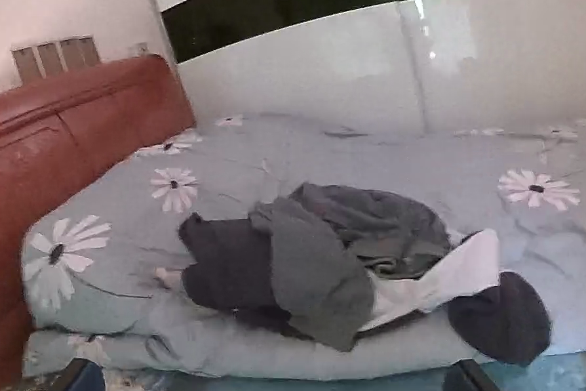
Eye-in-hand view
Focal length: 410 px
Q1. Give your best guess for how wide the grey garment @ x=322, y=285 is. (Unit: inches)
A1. Roughly 4.8 inches.

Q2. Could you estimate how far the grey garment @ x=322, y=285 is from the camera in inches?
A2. 22.0 inches, roughly.

